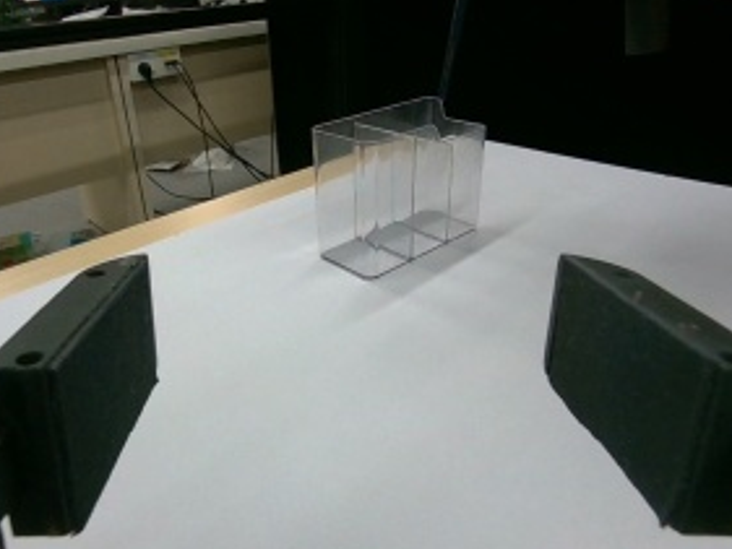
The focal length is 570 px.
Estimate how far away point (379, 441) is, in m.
0.265
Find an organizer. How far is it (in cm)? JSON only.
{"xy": [397, 152], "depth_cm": 37.2}
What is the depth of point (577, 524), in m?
0.220
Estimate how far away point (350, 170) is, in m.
0.379
